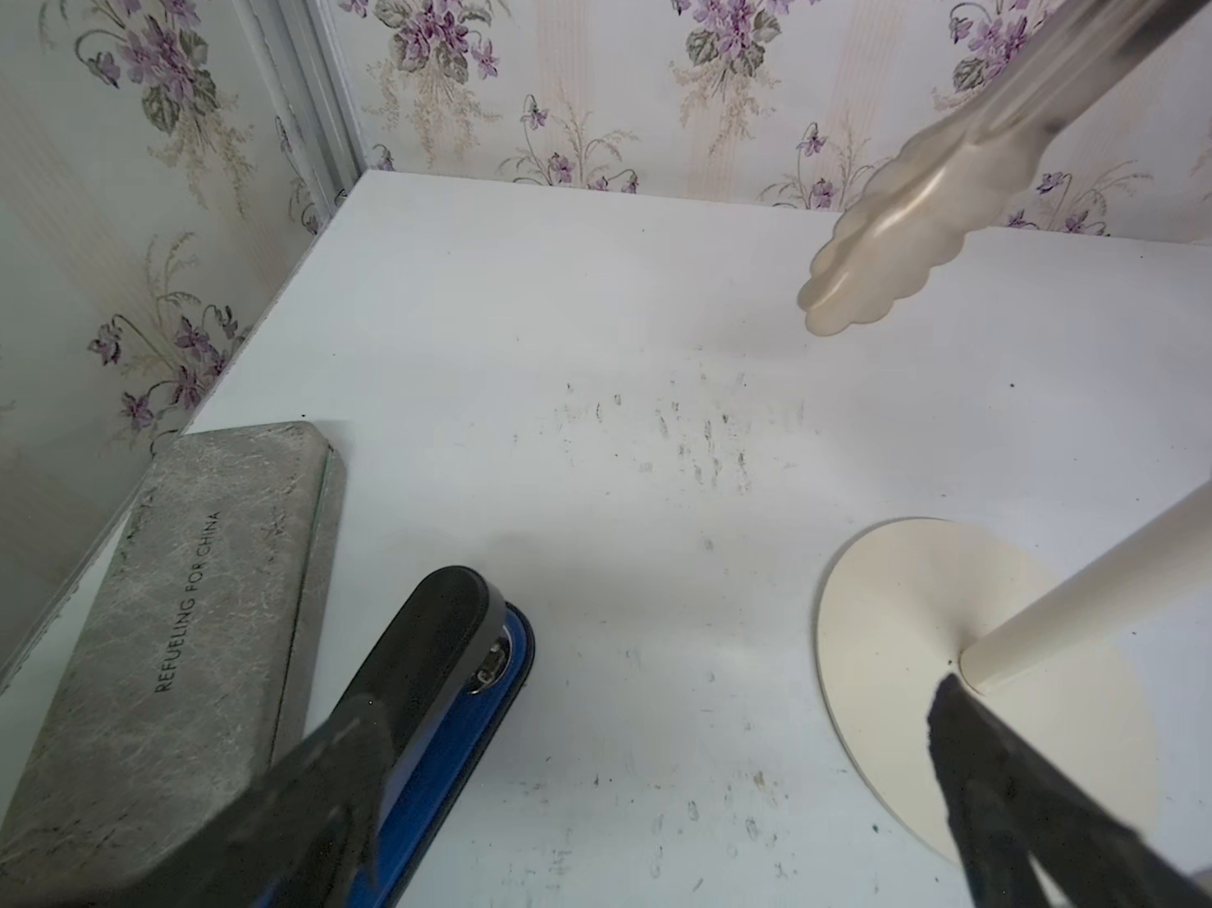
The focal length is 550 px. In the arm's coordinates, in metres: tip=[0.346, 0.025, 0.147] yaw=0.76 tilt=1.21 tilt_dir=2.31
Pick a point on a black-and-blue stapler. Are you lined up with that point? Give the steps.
Black-and-blue stapler: pixel (445, 656)
Where the gripper would land if lowered straight down: (643, 839)
Error right in the picture ≈ -0.067 m
Error up in the picture ≈ 0.039 m
Picture right, in the arm's axes = (cos(yaw), sin(yaw)) = (cos(0.76), sin(0.76)) = (0.725, 0.689)
Picture up, in the arm's axes = (-sin(yaw), cos(yaw)) = (-0.689, 0.725)
Move = error right · picture right + error up · picture up = -0.067 · (0.725, 0.689) + 0.039 · (-0.689, 0.725) = (-0.075, -0.018) m
Target = tip + move = (0.346, 0.025) + (-0.075, -0.018) = (0.271, 0.007) m
Distance to move = √((-0.075)² + (-0.018)²) = 0.077 m
Lined up (within 0.02 m)? 0.077 ≥ 0.02, so no
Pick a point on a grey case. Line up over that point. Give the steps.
Grey case: pixel (172, 631)
Where the gripper would land if lowered straight down: (643, 839)
Error right in the picture ≈ -0.170 m
Error up in the picture ≈ 0.052 m
Picture right, in the arm's axes = (cos(yaw), sin(yaw)) = (cos(0.76), sin(0.76)) = (0.725, 0.689)
Picture up, in the arm's axes = (-sin(yaw), cos(yaw)) = (-0.689, 0.725)
Move = error right · picture right + error up · picture up = -0.170 · (0.725, 0.689) + 0.052 · (-0.689, 0.725) = (-0.159, -0.079) m
Target = tip + move = (0.346, 0.025) + (-0.159, -0.079) = (0.187, -0.054) m
Distance to move = √((-0.159)² + (-0.079)²) = 0.178 m
Already lined up (within 0.02 m)? 0.178 ≥ 0.02, so no
